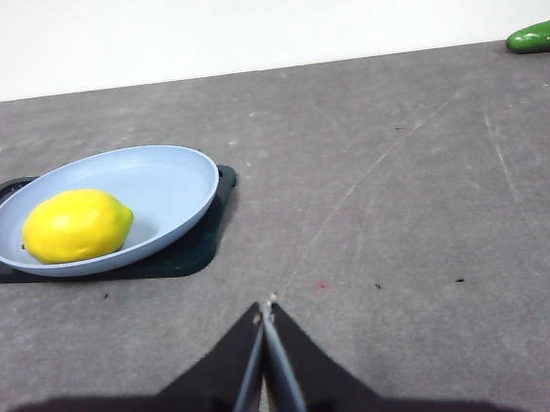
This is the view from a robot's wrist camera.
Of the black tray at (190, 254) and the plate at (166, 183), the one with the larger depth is the plate.
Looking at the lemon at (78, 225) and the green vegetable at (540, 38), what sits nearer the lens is the lemon.
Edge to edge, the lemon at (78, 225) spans 5 cm.
